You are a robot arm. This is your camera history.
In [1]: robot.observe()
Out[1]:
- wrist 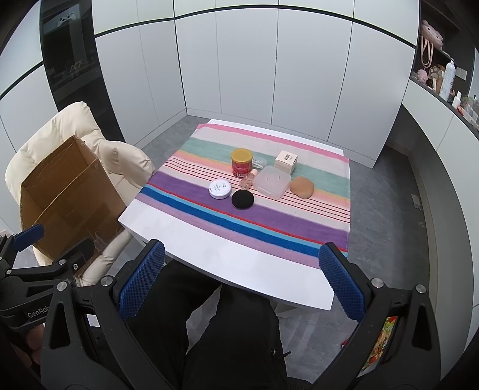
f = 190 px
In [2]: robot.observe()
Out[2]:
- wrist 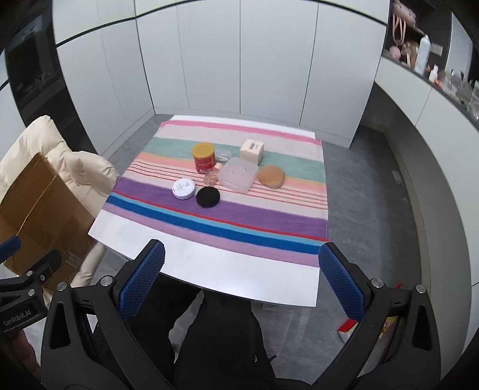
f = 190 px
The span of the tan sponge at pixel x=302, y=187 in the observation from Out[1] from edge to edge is 68mm.
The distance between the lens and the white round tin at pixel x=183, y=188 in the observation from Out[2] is 413mm.
